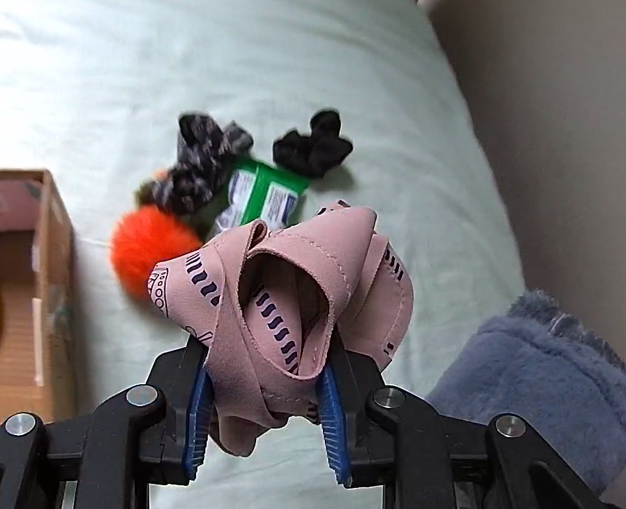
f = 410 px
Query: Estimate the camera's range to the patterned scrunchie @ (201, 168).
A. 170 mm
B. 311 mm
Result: B
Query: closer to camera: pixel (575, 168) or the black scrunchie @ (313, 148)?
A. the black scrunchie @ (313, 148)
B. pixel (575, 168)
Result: A
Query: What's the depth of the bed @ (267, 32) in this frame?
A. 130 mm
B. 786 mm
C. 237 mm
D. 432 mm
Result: D
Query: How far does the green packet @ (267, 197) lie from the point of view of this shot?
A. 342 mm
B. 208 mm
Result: A
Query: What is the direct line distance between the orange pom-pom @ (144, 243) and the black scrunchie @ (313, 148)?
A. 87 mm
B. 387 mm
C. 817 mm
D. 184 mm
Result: D
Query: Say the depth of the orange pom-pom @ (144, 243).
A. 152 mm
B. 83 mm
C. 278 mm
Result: C
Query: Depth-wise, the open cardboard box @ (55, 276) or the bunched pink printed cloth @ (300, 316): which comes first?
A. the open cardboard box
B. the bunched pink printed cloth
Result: B
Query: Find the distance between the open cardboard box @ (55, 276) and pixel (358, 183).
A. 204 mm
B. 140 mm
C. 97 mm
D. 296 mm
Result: D
